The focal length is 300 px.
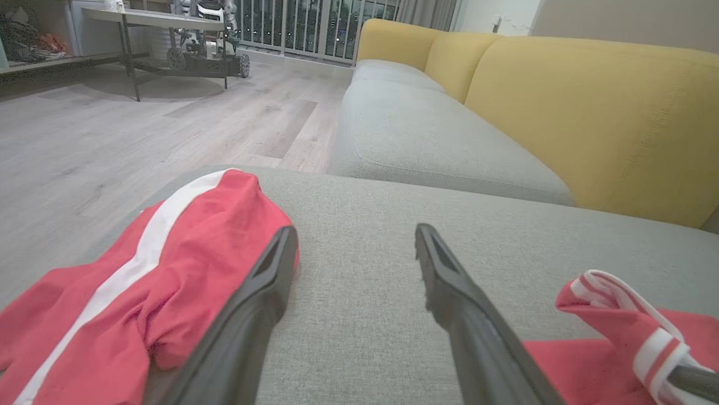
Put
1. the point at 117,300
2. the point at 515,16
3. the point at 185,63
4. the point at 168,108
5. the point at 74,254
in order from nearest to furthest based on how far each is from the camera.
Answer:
the point at 117,300, the point at 74,254, the point at 168,108, the point at 515,16, the point at 185,63

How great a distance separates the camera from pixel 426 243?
93 mm

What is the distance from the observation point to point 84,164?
3.472 feet

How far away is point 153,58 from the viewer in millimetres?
2737

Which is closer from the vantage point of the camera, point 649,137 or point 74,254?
point 649,137

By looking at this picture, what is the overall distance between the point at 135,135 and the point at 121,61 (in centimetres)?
166.6

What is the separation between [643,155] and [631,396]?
2.196 ft

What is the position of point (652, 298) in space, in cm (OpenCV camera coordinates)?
(31.5, 10.3, 31.2)

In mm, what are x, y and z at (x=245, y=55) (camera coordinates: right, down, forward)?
(-1081, -1394, 2835)

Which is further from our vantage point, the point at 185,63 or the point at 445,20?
the point at 445,20

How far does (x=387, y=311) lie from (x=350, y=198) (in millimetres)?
191

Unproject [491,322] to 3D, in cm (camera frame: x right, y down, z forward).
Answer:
(2.9, 2.6, 6.6)

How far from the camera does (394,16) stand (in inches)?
140.04

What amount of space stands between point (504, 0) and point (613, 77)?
1.814m

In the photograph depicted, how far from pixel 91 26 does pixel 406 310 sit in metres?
2.686

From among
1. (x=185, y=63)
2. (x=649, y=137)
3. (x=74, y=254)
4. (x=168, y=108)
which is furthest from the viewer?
(x=185, y=63)

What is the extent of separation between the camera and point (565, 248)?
1.218ft

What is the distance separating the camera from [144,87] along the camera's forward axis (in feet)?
6.589

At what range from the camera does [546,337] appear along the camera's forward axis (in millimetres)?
249

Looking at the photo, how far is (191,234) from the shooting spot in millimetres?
225

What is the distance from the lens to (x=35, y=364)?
0.170 meters

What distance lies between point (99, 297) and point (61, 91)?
2.289 metres
